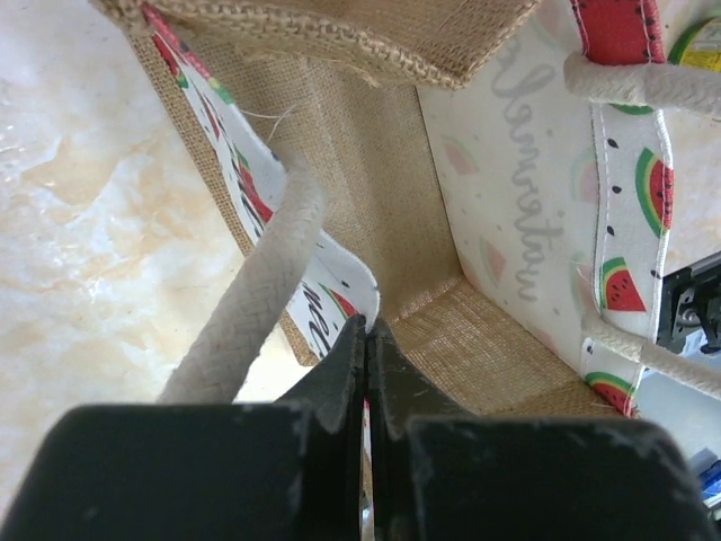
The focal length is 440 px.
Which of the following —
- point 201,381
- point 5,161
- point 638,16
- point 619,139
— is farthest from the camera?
point 5,161

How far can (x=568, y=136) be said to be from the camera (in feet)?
0.54

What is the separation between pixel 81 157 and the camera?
210 mm

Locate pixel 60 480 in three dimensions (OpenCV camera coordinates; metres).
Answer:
(-0.022, 0.015, 0.031)

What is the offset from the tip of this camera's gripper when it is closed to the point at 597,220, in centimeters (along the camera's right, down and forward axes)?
(9.0, -3.9, 2.3)

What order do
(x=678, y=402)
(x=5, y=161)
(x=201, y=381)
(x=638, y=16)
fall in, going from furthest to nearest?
(x=678, y=402)
(x=5, y=161)
(x=638, y=16)
(x=201, y=381)

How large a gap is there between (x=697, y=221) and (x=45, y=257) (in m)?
0.50

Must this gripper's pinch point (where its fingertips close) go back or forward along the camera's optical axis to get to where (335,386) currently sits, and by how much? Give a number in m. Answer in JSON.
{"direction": "back", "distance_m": 0.061}

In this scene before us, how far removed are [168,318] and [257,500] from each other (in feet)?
0.85

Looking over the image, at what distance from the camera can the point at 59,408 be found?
26.7 centimetres

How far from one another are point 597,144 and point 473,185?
89 mm

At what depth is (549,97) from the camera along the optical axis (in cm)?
16.4

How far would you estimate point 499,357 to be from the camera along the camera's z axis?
9.99 inches

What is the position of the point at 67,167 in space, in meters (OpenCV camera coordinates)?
(-0.144, -0.050, 0.210)

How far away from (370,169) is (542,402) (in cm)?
15.8

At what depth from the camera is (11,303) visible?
0.752ft

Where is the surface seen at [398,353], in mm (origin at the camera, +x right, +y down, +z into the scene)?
(8, 20, 109)

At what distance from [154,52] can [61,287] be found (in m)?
0.13

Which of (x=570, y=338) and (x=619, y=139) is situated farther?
(x=570, y=338)

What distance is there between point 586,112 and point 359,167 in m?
0.13

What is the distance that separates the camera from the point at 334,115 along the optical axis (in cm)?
23.9

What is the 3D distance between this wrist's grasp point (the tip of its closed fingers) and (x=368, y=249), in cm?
13.6

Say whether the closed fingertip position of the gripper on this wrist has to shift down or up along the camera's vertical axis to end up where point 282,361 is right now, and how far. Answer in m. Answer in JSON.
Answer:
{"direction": "down", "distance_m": 0.044}

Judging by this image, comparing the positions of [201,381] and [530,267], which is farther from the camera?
[530,267]

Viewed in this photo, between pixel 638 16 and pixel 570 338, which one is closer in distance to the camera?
pixel 638 16

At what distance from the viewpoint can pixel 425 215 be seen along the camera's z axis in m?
0.29

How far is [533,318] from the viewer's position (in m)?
0.25
